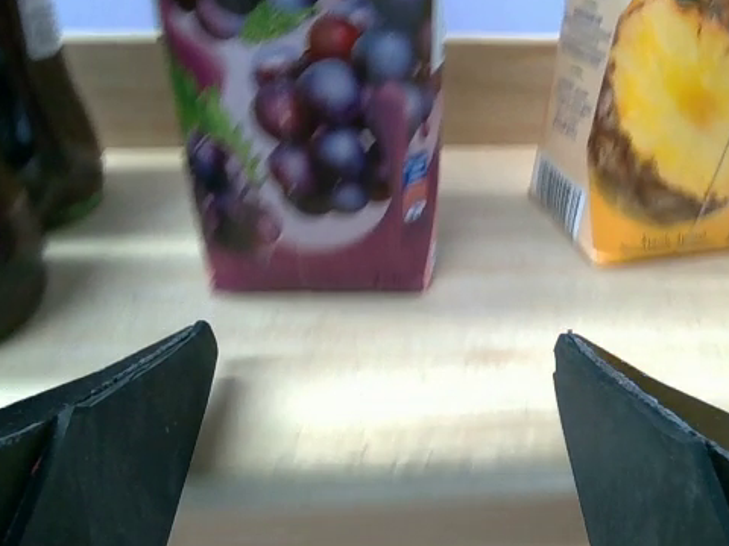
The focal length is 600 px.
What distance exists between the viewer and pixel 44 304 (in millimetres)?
194

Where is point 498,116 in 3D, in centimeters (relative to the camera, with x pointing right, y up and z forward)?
(6.7, 7.8, 29.0)

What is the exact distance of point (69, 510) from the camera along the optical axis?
0.090 metres

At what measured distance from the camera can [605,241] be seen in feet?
0.673

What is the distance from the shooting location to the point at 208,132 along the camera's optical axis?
166mm

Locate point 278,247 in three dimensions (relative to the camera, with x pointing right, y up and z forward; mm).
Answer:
(-26, 8, 184)

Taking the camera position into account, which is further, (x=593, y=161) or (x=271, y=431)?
(x=593, y=161)

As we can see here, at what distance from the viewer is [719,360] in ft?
0.544

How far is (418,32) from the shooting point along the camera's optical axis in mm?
150

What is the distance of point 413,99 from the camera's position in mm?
159

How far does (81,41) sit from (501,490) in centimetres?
25.5

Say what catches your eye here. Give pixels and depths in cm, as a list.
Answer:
- grape juice carton [310,102]: 15.7 cm
- pineapple juice carton [690,72]: 17.1 cm

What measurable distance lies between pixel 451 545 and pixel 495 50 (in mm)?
276

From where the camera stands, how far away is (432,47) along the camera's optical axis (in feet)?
0.507

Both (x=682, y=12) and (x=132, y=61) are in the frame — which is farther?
(x=132, y=61)

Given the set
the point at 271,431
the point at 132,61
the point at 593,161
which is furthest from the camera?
the point at 132,61

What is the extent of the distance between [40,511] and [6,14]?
0.175m

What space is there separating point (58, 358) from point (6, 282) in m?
0.027
